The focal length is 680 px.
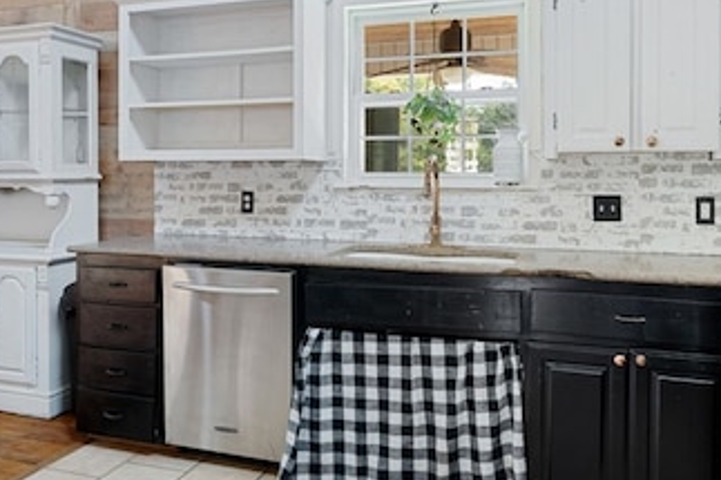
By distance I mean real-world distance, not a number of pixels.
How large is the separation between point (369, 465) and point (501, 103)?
5.80 ft

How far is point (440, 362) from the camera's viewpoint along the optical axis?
2.68 metres

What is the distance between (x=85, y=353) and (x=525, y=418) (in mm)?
2047

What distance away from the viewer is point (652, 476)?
97.5 inches

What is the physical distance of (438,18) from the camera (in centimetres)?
333

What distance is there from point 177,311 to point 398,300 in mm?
1027

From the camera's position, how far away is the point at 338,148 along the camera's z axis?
3460 millimetres

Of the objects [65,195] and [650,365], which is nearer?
[650,365]

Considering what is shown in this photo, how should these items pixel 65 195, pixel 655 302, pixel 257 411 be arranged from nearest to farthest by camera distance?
1. pixel 655 302
2. pixel 257 411
3. pixel 65 195

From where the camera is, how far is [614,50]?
2711mm

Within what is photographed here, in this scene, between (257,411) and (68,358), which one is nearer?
(257,411)

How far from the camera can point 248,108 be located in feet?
11.9

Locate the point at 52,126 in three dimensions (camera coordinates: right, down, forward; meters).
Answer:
(-1.69, -0.63, 3.65)

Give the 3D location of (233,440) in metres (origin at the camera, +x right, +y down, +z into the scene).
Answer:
(-0.55, 0.86, 3.03)

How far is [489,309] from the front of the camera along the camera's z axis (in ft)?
8.64

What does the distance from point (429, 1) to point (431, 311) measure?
157 cm

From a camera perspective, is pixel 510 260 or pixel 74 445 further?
pixel 74 445

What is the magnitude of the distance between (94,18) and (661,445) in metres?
3.67

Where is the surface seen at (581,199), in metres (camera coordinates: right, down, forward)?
(1.02, -0.19, 3.11)

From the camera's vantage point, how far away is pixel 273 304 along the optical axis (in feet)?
9.50

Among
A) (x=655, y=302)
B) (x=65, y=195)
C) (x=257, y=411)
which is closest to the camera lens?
(x=655, y=302)

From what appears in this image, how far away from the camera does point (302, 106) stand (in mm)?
3227

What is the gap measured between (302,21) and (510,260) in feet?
4.90
